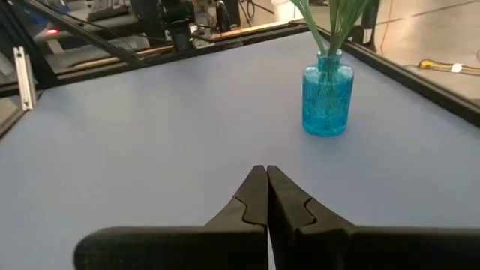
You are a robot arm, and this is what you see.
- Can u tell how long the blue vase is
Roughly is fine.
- Around 4in
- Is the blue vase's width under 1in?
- No
